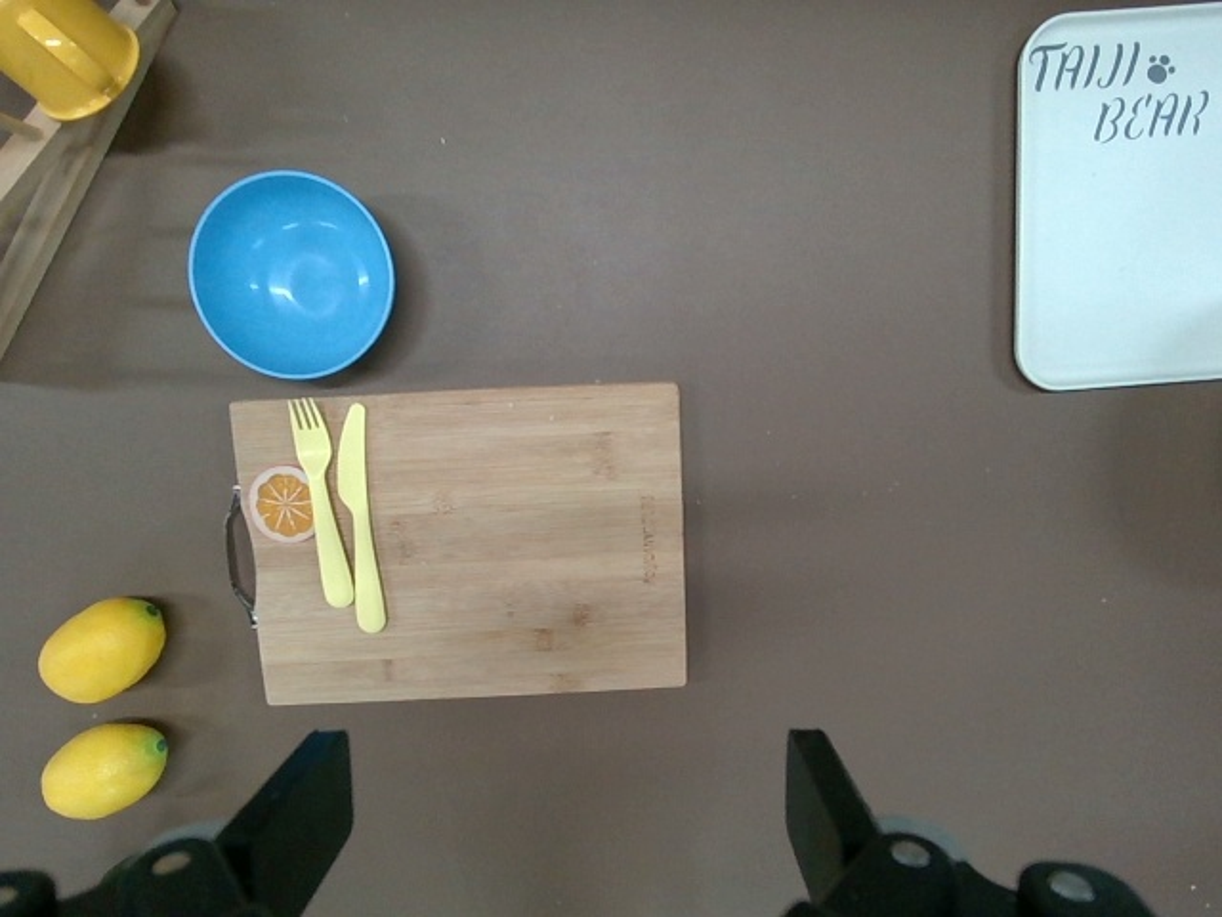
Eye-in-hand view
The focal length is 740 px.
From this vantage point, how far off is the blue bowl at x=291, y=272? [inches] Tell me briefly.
The blue bowl at x=291, y=272 has a depth from the camera of 20.6 inches.

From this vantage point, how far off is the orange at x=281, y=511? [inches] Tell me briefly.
The orange at x=281, y=511 has a depth from the camera of 21.5 inches.

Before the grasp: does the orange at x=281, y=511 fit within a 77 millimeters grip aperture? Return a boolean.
true

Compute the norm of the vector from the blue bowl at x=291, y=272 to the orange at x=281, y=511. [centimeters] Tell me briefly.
The distance separating the blue bowl at x=291, y=272 and the orange at x=281, y=511 is roughly 17.4 centimeters.

